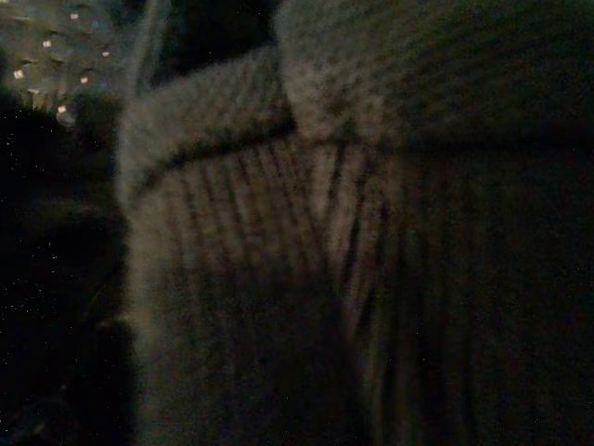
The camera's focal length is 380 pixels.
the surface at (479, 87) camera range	6.4 cm
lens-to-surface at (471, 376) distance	6.3 cm
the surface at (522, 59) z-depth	6.4 cm
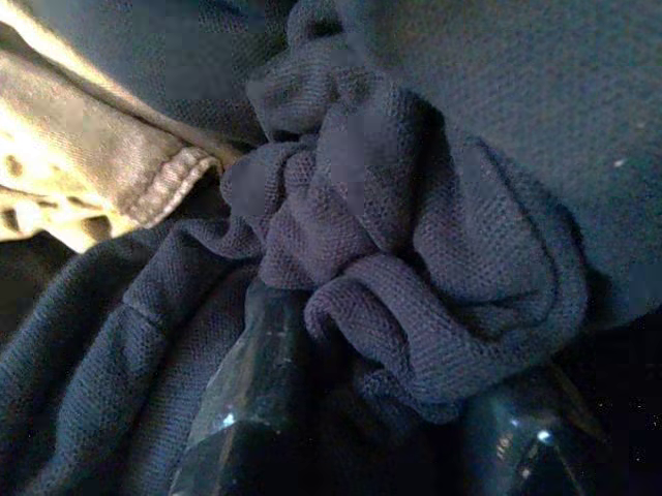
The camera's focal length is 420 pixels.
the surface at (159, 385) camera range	7.9 cm
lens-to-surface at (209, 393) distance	6.4 cm
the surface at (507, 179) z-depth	5.5 cm
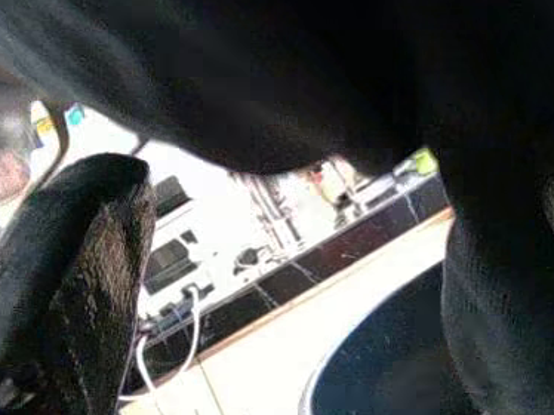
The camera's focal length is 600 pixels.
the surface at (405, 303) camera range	44.4 cm
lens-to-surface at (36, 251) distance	6.4 cm
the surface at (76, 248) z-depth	6.6 cm
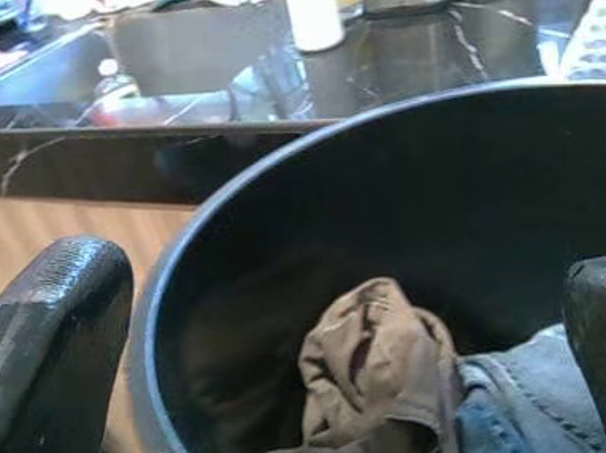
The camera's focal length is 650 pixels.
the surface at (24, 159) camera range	82.2 cm
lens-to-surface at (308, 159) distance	32.4 cm
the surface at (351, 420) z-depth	34.1 cm
